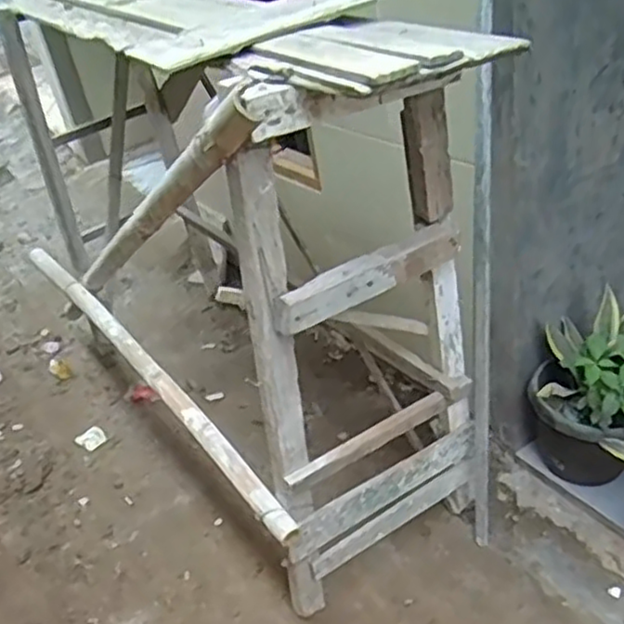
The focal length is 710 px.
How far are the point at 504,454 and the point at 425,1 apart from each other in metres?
1.19

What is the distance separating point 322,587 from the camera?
1.65 meters

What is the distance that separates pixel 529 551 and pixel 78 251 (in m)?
1.73

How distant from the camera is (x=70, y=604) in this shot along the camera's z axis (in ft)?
5.99

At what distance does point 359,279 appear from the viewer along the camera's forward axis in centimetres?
129.2

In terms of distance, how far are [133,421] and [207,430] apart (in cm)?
77.4

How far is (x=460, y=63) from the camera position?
3.316ft

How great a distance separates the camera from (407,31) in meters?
1.16

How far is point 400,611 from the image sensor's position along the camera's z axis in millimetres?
1651

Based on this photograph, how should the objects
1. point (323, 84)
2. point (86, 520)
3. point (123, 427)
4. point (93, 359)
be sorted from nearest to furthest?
point (323, 84), point (86, 520), point (123, 427), point (93, 359)

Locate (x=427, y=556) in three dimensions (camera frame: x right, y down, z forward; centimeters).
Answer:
(29.5, 62.4, 176.1)

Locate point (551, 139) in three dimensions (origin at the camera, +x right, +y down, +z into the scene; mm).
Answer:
(530, -381, 1561)

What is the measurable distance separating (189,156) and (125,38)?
0.46 metres

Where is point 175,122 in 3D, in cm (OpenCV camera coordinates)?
(-45.9, -64.3, 248.0)

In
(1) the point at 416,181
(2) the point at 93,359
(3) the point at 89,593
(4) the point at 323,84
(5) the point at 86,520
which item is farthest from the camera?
(2) the point at 93,359

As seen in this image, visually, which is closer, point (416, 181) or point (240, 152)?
point (240, 152)

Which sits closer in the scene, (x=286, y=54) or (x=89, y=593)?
(x=286, y=54)

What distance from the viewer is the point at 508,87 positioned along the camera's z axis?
144.9 centimetres

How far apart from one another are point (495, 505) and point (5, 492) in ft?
4.80

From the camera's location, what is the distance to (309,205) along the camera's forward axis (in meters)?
2.36

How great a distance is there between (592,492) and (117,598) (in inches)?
48.98

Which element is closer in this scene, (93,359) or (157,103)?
(157,103)

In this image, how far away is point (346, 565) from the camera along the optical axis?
1705 millimetres
